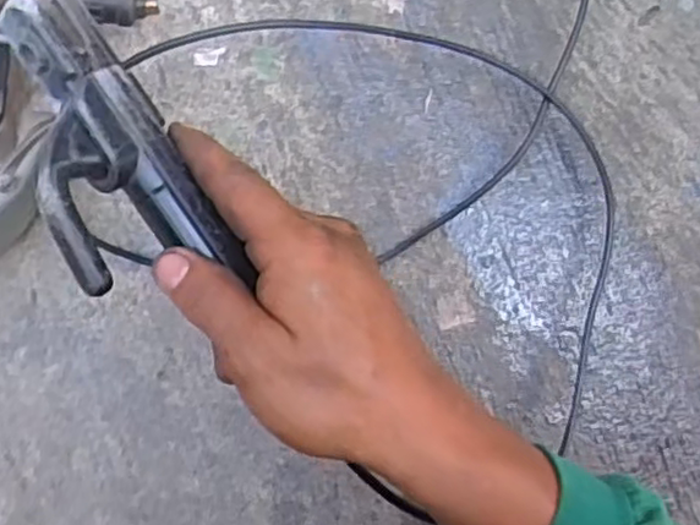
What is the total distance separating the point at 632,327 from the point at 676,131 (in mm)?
143

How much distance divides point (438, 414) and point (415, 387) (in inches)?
0.54

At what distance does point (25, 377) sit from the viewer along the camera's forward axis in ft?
1.724

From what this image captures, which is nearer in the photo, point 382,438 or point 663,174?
point 382,438

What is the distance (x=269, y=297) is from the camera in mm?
297

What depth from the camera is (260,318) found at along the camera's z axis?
295 millimetres

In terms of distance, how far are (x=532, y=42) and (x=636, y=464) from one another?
0.986ft

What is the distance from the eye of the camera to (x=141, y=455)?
525 millimetres

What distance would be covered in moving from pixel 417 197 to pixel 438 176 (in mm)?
20

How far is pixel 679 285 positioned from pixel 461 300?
15.4 cm

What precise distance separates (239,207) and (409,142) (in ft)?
0.796

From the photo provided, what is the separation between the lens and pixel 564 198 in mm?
521

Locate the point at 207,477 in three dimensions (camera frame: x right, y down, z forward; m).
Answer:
(-0.089, 0.136, 0.524)

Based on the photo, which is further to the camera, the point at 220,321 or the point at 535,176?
the point at 535,176

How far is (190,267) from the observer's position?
1.036 feet

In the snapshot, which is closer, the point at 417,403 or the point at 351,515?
the point at 417,403

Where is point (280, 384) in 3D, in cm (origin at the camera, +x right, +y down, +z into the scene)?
(-2.4, 4.3, 28.8)

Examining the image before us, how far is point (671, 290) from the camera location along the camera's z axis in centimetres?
52.1

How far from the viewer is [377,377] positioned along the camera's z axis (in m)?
0.290

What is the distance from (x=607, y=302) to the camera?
20.65 inches

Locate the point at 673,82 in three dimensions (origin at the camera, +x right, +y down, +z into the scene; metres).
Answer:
(0.232, -0.129, 0.526)
